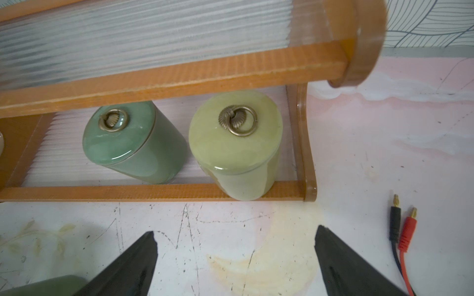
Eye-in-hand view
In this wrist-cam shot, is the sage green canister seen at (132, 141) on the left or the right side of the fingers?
Left.
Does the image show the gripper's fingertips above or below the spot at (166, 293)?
Above.
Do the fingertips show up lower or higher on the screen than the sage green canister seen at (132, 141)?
Lower.
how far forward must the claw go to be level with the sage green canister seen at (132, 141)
Roughly 3 inches.
